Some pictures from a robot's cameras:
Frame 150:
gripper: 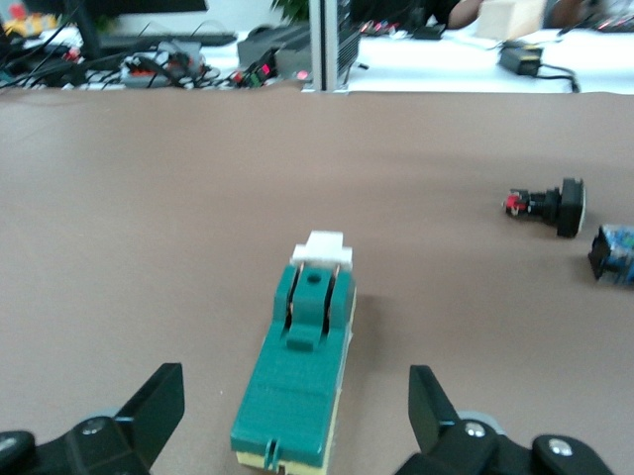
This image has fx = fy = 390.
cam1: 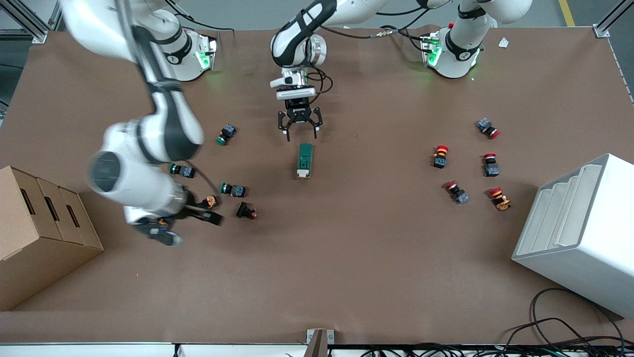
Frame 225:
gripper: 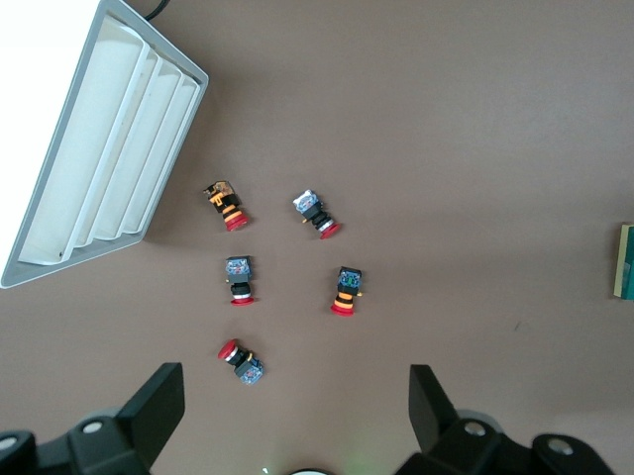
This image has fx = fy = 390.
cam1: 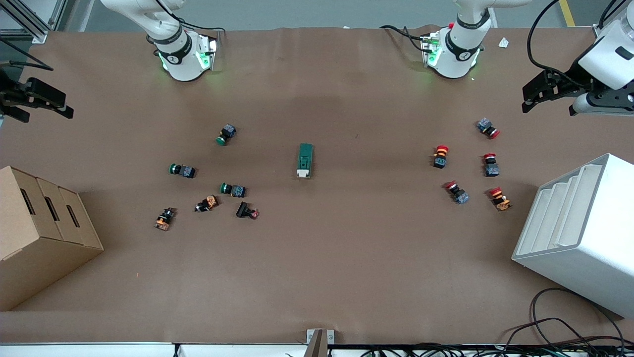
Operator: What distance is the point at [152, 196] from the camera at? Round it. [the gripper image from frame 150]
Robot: The camera is 0.41 meters from the point at [152, 196].
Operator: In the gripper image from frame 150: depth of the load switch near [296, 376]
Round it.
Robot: Somewhere near 0.19 meters.
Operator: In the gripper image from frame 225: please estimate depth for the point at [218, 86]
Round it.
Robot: 0.59 meters.
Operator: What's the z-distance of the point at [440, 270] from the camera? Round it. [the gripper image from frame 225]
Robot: Close to 0.64 meters.
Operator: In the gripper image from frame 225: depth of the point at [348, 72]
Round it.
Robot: I'd say 0.59 meters.
